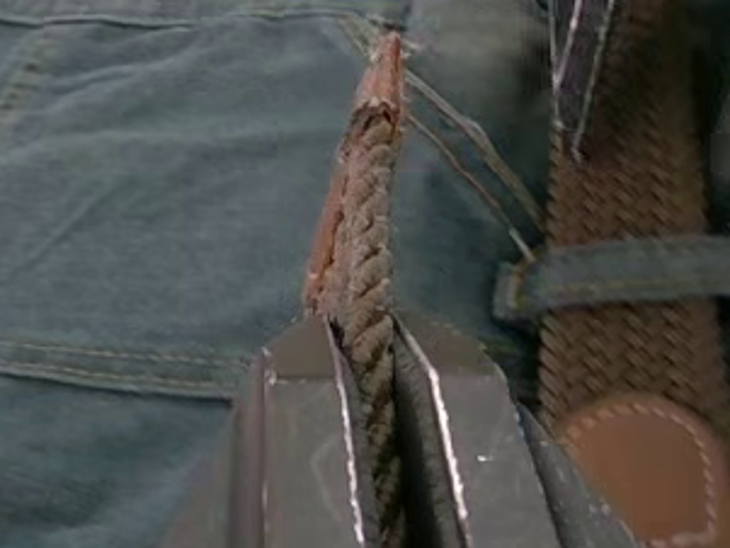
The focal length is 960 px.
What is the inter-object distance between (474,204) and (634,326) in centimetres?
4.8

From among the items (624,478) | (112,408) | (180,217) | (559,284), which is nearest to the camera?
(624,478)

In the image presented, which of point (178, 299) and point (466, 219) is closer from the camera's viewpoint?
point (466, 219)

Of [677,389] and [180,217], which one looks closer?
[677,389]

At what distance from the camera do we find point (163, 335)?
0.232 meters

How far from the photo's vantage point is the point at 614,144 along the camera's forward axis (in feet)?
0.663

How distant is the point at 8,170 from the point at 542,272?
185mm

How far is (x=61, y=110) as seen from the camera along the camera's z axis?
0.313 metres

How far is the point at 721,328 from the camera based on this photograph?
0.179 m

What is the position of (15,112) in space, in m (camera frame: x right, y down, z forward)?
(-0.120, -0.056, 0.320)

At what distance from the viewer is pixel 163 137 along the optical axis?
0.291 meters

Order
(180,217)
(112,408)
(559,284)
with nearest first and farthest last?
1. (559,284)
2. (112,408)
3. (180,217)

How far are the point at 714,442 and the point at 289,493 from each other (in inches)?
4.41

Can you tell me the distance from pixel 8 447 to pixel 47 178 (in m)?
0.102

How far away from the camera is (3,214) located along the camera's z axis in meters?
0.281

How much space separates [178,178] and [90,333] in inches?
2.29

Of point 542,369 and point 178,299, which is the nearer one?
point 542,369

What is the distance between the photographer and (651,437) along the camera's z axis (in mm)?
162

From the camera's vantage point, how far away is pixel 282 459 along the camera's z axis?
2.71 inches

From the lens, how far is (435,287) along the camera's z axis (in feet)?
0.648

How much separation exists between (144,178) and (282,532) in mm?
227

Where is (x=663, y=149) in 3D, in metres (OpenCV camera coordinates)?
(0.060, -0.025, 0.198)

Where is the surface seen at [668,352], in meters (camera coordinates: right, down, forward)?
(0.053, 0.014, 0.172)
